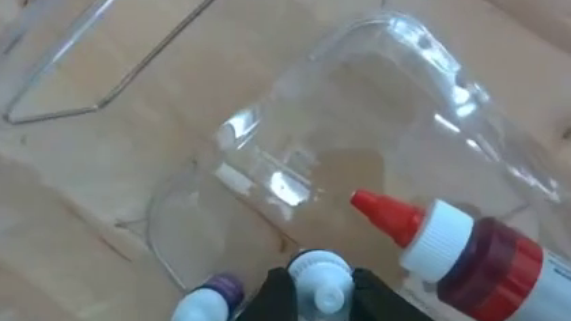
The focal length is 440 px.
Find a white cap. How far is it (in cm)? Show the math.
Location: (433, 253)
Edges: (419, 275), (458, 210)
Size in pixels = sqrt((458 - 419)^2 + (275 - 210)^2) = 76 px
Actual size ≈ 2.6 cm
Depth = focal length * actual size / size in pixels = 440 * 2.6 / 76 = 15.1 cm
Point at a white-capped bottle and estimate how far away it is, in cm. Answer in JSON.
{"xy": [321, 271], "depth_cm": 10.1}
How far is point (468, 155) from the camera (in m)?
0.175
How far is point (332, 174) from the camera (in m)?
0.182
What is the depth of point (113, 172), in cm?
19.3
